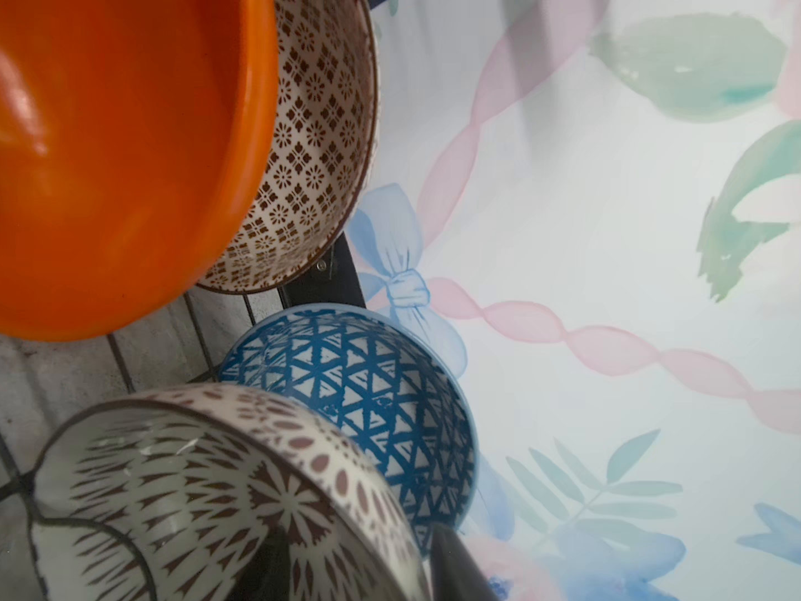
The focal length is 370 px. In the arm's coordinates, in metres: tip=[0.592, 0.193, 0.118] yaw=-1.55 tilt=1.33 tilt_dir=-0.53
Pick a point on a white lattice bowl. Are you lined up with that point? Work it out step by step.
White lattice bowl: at (202, 507)
Where the gripper would land if lowered vertically: (141, 552)
Error right in the image ≈ 0.011 m
Error up in the image ≈ 0.013 m
Image right, in the arm's axes = (cos(yaw), sin(yaw)) = (cos(-1.55), sin(-1.55)) = (0.021, -1.000)
Image up, in the arm's axes = (-sin(yaw), cos(yaw)) = (1.000, 0.021)
Move = error right × image right + error up × image up = 0.011 × (0.021, -1.000) + 0.013 × (1.000, 0.021) = (0.013, -0.011) m
Target = tip + move = (0.592, 0.193) + (0.013, -0.011) = (0.605, 0.182) m
Length of the move = √(0.013² + (-0.011)²) = 0.017 m
Lined up (within 0.02 m)? 0.017 < 0.02, so yes
